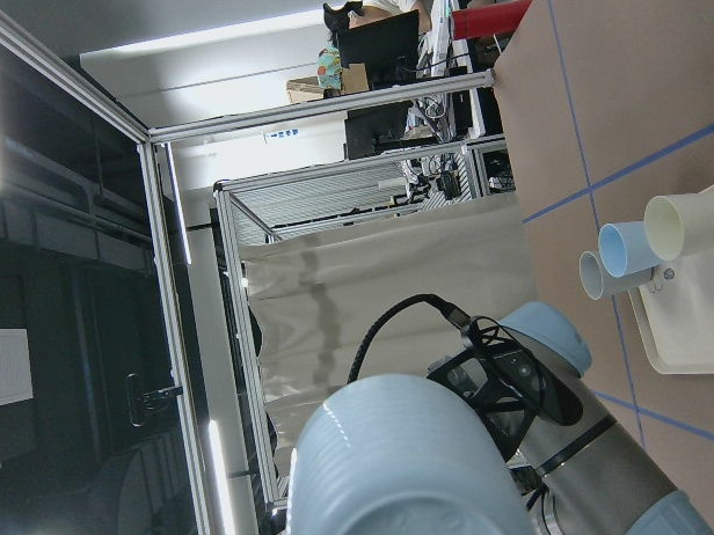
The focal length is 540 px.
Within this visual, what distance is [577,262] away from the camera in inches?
42.32

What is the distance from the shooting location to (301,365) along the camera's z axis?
6.348ft

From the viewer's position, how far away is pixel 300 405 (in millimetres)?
1924

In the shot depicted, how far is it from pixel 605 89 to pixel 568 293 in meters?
0.46

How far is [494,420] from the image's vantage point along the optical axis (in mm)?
438

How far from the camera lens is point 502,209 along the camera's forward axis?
1947 millimetres

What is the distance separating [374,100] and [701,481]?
1052 mm

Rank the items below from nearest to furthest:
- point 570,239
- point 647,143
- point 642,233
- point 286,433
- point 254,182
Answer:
point 642,233
point 647,143
point 570,239
point 286,433
point 254,182

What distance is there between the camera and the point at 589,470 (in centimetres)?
45.9

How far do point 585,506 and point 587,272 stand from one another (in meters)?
0.47

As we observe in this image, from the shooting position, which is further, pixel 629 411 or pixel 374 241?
pixel 374 241

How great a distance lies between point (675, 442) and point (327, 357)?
1.26 metres

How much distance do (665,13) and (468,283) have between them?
1318 millimetres

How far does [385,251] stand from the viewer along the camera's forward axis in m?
1.95

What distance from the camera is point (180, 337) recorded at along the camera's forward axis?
4.352ft

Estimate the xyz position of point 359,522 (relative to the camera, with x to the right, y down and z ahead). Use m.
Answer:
(0.001, 0.119, 0.250)

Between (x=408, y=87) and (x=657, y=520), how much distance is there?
1147 mm

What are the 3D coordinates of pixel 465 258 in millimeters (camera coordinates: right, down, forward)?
(392, -31, 1940)

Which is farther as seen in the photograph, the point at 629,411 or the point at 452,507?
the point at 629,411

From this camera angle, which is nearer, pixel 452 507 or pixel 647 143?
pixel 452 507

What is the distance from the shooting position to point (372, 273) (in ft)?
6.38

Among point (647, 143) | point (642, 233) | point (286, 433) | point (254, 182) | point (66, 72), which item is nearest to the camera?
point (642, 233)

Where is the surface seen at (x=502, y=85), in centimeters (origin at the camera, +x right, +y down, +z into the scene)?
(36.2, -45.4, 133.4)
